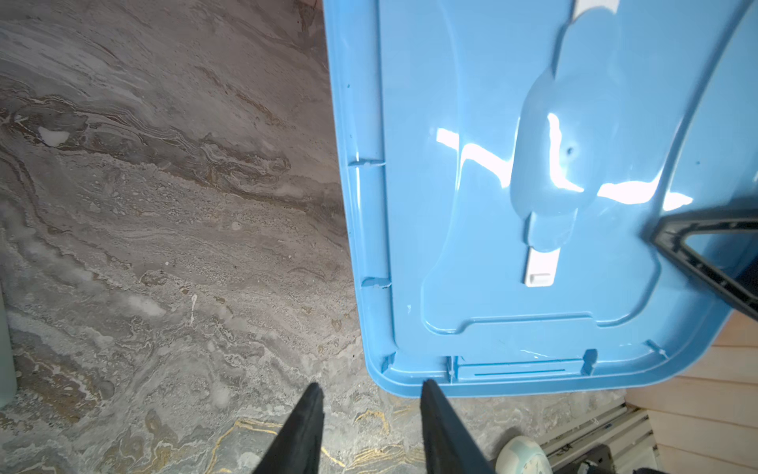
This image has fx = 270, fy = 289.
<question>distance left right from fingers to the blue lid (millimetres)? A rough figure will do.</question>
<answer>84 to the right</answer>
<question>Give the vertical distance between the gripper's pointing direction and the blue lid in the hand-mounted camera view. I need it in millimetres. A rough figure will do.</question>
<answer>78 up</answer>
